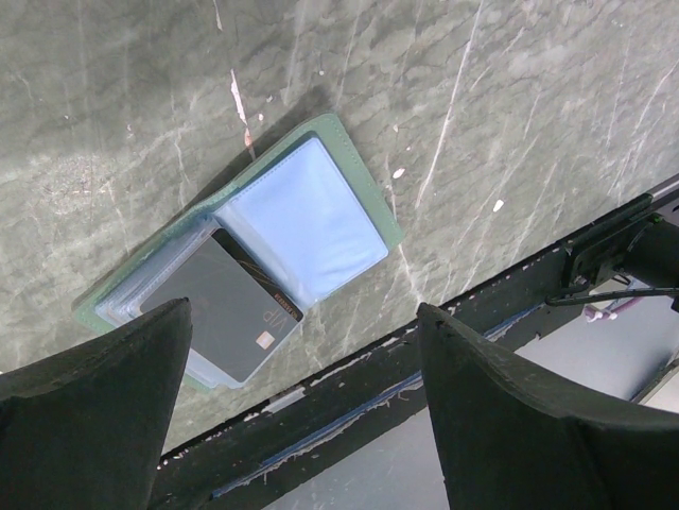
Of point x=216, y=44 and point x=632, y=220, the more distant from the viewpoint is point x=632, y=220.
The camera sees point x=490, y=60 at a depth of 26.9 cm.
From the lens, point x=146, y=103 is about 18.6 cm away.
